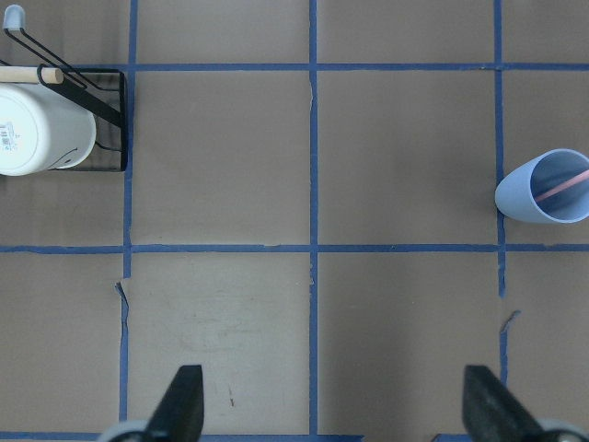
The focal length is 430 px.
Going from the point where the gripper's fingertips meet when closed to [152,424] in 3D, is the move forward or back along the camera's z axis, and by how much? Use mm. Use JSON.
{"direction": "back", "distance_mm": 49}

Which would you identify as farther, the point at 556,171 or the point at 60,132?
the point at 556,171

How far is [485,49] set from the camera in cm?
56.1

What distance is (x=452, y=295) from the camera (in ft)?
1.790

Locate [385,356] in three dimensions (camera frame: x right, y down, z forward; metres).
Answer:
(0.110, 0.174, 0.542)

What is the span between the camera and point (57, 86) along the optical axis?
0.399 metres

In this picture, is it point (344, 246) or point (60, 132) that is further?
point (344, 246)

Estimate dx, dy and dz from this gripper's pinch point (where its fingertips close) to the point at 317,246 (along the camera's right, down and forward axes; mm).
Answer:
(12, -25, 390)

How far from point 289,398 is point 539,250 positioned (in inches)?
14.71

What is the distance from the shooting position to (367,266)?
548mm

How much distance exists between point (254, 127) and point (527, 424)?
495 millimetres

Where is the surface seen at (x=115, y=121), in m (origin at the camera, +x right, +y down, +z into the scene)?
(-0.232, -0.125, 0.538)

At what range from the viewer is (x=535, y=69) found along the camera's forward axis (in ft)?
1.837

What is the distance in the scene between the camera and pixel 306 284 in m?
0.547

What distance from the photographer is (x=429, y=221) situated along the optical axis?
551 mm

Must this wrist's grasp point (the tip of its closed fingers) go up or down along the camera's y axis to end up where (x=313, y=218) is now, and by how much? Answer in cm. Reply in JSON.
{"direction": "up", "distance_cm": 6.0}

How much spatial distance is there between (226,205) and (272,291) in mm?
126

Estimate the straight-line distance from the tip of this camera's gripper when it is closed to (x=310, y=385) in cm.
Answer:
40.9

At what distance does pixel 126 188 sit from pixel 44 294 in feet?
0.565

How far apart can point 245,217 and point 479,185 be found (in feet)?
1.010

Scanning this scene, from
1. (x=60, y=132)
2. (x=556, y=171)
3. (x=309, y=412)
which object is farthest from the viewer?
(x=309, y=412)

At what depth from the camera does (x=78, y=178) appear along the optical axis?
1.826 feet

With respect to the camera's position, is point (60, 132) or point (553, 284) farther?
point (553, 284)

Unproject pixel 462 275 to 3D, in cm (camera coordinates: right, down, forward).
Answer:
(21.0, 7.1, 54.7)

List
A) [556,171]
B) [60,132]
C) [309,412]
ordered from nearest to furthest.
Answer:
[60,132], [556,171], [309,412]

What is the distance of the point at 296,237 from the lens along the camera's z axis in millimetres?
551

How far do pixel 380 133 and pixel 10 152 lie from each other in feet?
1.360
